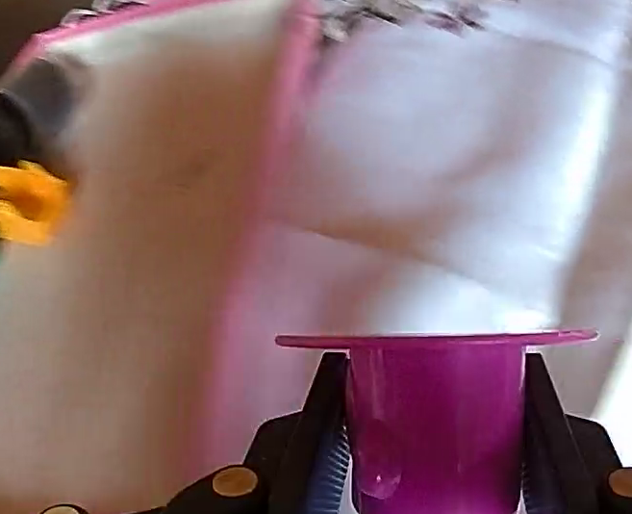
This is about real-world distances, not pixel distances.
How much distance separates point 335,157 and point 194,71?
0.113 meters

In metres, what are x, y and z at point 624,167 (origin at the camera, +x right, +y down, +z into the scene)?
(0.121, -0.034, 0.208)

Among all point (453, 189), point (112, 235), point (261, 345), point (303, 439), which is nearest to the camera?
point (303, 439)

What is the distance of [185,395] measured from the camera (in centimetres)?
19.3

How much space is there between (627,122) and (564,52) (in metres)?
0.055

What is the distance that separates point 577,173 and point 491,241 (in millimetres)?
48

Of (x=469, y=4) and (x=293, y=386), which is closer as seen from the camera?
(x=293, y=386)

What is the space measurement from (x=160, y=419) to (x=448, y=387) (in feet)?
0.422

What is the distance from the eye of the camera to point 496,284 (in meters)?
0.193

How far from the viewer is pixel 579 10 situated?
0.270m

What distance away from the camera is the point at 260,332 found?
0.666 feet

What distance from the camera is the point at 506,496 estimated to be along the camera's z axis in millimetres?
92

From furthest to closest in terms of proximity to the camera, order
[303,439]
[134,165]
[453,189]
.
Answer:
1. [134,165]
2. [453,189]
3. [303,439]

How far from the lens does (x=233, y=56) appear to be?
0.994 feet

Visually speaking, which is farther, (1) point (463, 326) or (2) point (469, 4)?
(2) point (469, 4)

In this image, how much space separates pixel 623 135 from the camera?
0.217m

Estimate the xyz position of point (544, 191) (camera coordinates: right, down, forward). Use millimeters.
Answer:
(86, -25, 210)

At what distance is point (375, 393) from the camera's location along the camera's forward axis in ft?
0.315

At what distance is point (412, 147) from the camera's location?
238 millimetres

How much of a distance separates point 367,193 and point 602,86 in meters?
0.120

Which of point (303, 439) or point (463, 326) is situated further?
point (463, 326)

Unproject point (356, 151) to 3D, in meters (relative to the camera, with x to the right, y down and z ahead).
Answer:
(0.016, -0.044, 0.244)
